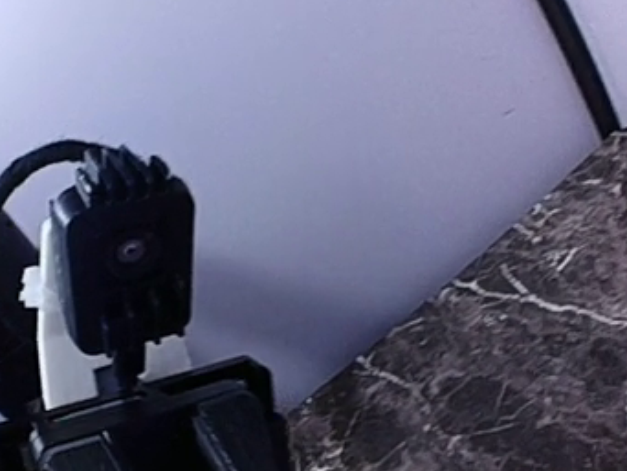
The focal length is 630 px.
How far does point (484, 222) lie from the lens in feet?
2.887

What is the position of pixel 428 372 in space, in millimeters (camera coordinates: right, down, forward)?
(133, 156, 702)

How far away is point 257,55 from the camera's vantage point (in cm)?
71.7

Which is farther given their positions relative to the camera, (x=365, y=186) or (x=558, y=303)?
(x=365, y=186)

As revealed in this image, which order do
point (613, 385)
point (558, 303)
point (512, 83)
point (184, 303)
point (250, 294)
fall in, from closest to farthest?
point (184, 303)
point (613, 385)
point (558, 303)
point (250, 294)
point (512, 83)

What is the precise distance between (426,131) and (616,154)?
11.01 inches

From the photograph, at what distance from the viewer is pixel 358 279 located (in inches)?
32.62

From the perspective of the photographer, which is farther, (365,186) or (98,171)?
(365,186)

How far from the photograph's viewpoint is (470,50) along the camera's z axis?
81.2 centimetres

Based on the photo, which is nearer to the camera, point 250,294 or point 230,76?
point 230,76

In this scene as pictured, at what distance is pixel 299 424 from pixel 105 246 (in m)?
0.645

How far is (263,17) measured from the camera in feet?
2.321

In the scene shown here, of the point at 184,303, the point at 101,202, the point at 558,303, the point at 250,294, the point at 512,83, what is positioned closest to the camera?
the point at 101,202

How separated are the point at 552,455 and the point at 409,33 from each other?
531 millimetres

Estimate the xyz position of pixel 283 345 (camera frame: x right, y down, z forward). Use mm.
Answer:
(-39, 144, 815)

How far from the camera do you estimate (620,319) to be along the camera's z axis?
589mm

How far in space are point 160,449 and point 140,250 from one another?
0.064 metres

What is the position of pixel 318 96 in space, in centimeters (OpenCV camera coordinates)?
(0.7, -16.9, 75.3)

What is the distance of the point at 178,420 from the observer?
0.182 m

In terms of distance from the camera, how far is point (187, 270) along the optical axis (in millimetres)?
177

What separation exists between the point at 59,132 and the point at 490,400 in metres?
0.547

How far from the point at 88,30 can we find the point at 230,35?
16.2 cm

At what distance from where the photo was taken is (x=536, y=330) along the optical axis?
65.3 cm
